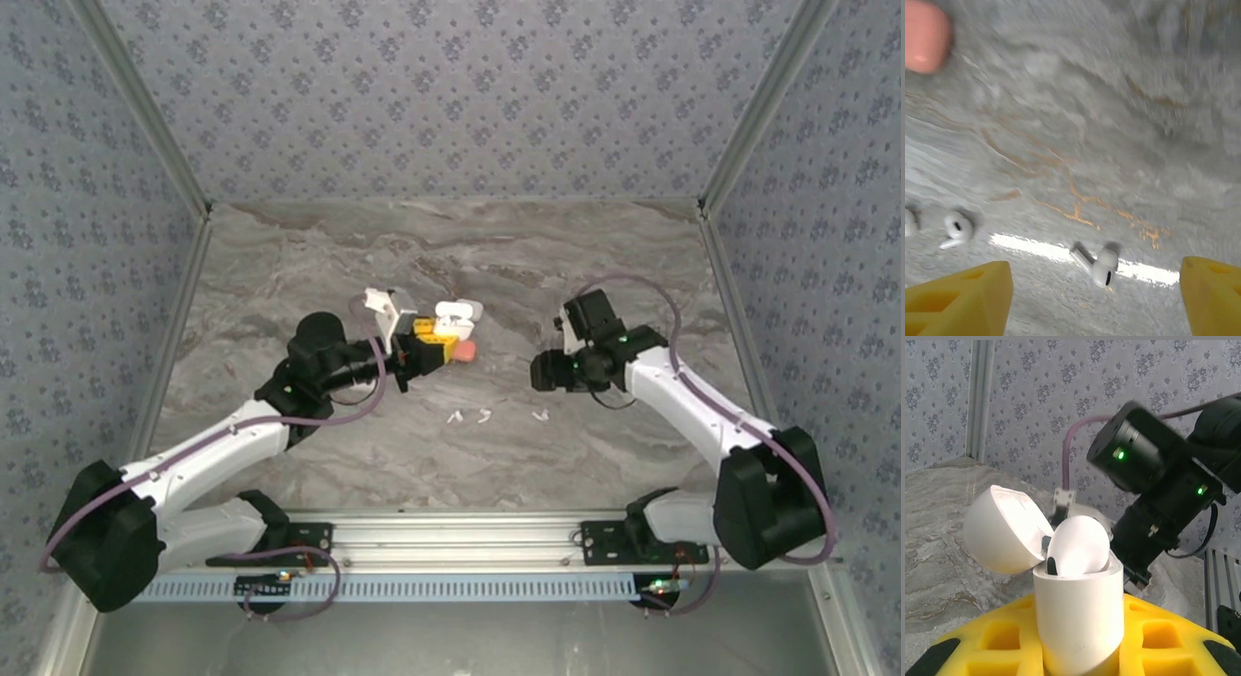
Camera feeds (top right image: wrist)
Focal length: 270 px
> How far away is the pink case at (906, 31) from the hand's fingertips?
18.9 centimetres
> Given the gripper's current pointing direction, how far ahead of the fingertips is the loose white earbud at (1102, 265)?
5.7 centimetres
